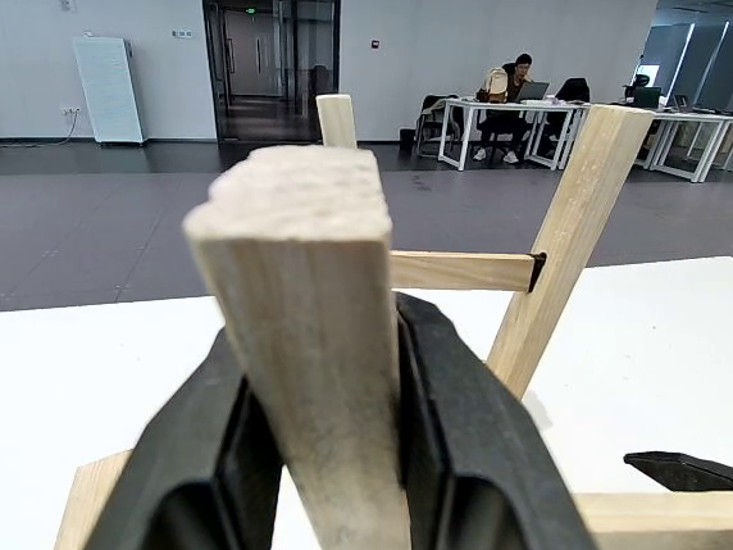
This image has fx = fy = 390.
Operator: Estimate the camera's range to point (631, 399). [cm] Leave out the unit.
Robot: 33.2
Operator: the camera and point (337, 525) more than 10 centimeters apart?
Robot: no
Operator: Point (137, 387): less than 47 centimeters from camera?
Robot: yes
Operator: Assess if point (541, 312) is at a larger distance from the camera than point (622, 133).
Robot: yes
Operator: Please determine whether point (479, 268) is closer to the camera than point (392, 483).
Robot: no
